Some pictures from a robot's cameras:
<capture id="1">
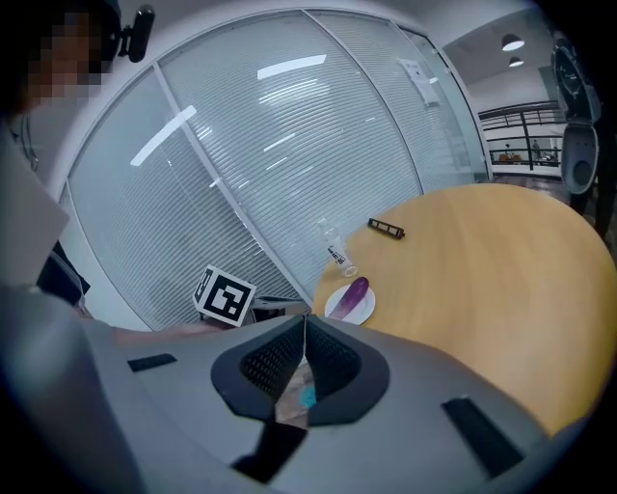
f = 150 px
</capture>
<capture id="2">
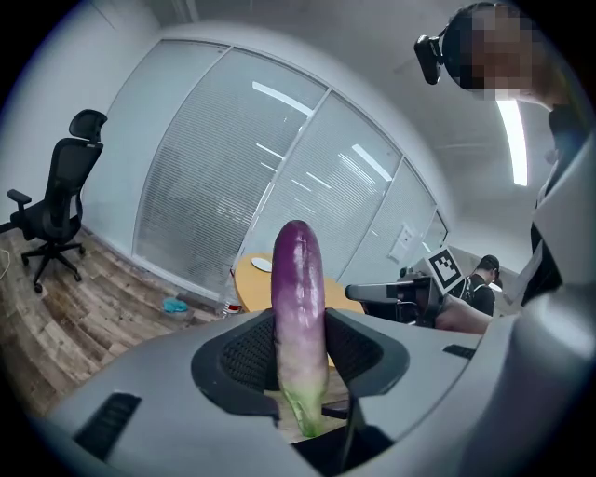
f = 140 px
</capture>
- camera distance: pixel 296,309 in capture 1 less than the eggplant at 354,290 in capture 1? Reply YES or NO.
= YES
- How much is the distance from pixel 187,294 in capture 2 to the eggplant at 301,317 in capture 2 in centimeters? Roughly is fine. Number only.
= 155
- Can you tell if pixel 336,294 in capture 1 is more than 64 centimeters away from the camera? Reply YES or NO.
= NO
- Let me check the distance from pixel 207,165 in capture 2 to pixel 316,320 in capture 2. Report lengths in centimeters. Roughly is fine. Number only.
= 134
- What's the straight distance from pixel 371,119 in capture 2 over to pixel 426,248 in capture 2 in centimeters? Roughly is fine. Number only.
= 216
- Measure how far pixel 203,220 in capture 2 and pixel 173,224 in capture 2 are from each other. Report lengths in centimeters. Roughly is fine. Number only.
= 30
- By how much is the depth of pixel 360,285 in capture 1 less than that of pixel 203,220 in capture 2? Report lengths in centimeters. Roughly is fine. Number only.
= 69
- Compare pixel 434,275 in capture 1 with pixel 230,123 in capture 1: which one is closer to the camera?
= pixel 434,275 in capture 1
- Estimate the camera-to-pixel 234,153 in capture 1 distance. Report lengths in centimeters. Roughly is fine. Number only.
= 59
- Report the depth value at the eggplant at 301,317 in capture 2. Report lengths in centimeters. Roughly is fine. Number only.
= 10
